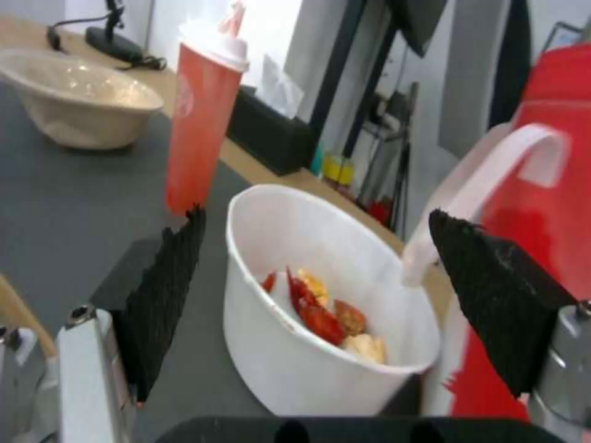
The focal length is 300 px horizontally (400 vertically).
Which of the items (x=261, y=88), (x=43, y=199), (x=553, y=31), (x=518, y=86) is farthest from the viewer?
(x=553, y=31)

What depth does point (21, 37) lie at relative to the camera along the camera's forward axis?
624 millimetres

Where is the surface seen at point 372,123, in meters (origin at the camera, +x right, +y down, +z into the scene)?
(0.489, -0.461, 1.894)

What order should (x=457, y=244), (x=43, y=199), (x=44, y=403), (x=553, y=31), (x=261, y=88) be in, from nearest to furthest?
(x=44, y=403), (x=457, y=244), (x=43, y=199), (x=261, y=88), (x=553, y=31)

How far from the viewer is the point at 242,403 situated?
284 mm

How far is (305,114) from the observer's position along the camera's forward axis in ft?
3.398

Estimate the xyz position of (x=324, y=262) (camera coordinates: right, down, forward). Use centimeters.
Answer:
(4.0, 4.4, 42.1)

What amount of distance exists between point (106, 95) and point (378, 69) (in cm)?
113.5

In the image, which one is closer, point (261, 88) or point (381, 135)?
point (261, 88)

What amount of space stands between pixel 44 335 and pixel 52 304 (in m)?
0.039

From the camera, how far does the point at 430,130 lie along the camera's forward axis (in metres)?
2.501

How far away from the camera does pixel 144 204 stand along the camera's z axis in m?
0.412

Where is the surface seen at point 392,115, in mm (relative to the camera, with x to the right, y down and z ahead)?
(737, -602, 2270)

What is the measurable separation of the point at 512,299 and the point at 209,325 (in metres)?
0.296

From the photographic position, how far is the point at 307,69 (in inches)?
36.62

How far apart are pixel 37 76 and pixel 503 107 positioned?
181.4 cm

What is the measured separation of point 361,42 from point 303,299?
990mm

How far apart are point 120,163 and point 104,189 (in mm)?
63

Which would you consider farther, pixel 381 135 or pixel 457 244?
pixel 381 135

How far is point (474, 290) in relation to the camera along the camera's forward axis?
0.103 m

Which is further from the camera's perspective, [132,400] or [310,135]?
[310,135]

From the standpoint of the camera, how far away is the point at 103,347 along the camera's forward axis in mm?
69

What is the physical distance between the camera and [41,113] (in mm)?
388
